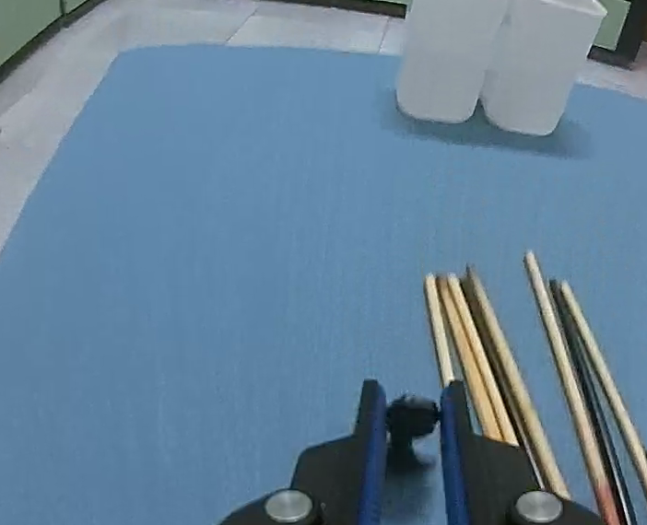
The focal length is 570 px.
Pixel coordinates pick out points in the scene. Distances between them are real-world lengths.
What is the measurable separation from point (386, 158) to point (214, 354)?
0.659 feet

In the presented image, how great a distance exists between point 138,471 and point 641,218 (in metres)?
0.376

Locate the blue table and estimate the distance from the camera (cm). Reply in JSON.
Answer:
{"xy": [225, 259], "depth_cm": 32.0}

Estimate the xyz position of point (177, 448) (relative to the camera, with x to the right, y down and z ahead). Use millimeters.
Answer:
(-66, 81, 236)

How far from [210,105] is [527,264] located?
27.6cm

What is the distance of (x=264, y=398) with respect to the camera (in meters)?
0.258

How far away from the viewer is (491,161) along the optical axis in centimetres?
41.1

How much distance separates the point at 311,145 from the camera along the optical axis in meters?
0.408

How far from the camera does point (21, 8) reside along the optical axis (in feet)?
4.968

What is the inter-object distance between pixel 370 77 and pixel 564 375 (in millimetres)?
328

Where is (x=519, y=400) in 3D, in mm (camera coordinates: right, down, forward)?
(93, 67, 256)

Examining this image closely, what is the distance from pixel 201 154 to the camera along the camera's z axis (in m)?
0.391

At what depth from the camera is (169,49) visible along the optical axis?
516mm

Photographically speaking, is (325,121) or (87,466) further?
(325,121)

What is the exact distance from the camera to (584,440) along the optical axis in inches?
9.50

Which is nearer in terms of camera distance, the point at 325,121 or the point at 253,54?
the point at 325,121

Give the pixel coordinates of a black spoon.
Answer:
(411, 420)

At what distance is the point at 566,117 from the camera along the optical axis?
1.575ft

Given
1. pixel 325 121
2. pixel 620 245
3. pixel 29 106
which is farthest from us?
pixel 29 106
